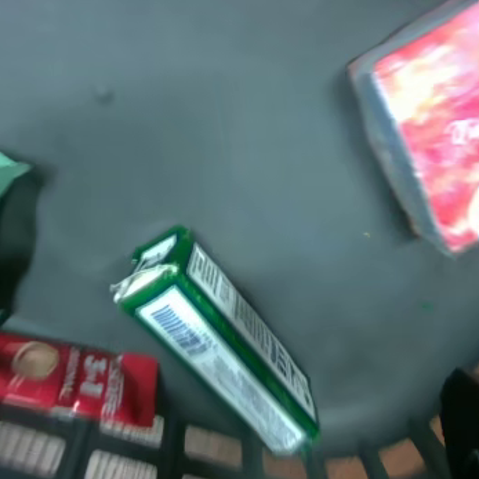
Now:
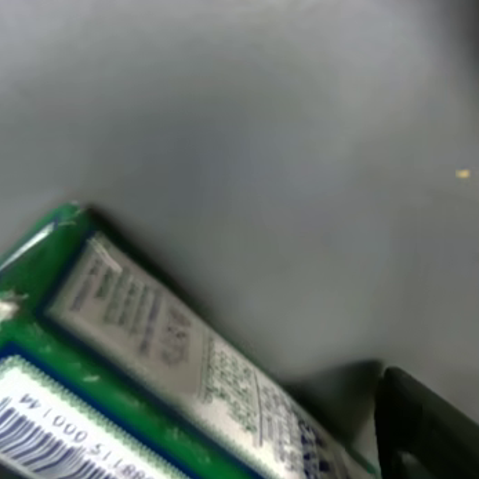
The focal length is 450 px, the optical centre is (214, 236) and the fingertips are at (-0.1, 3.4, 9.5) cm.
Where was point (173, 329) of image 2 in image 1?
[223, 286]
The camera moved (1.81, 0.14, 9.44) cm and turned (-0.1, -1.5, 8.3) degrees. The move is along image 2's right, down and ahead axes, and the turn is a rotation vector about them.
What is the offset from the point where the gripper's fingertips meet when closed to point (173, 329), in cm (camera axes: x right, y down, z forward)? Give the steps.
Same point in image 1: (223, 286)
Lens distortion: small
With the camera's turn undone = (223, 286) rotated by (0.1, 1.5, -8.3) degrees = (242, 283)
Disparity in x = 242 - 173 = 69 px
Pixels from centre = 242 - 214 = 28 px
Depth = (focal length · move right - pixels from centre · move ahead) / disparity = (450 · 1.81 - 28 · 9.44) / 69 = (814.5 - 264.32) / 69 = 550.18 / 69 = 8.0 cm
Right of the camera = (x - centre x) · depth / focal length = (173 - 214) · 8.0 / 450 = -0.7 cm
Down from the camera = (y - centre y) · depth / focal length = (329 - 236) · 8.0 / 450 = 1.7 cm
Offset = (right, down, depth) - fingertips = (-0.7, 1.7, 8.0) - (-0.1, 3.4, 9.5) = (-0.6, -1.7, -1.5) cm
Between the fingers? no
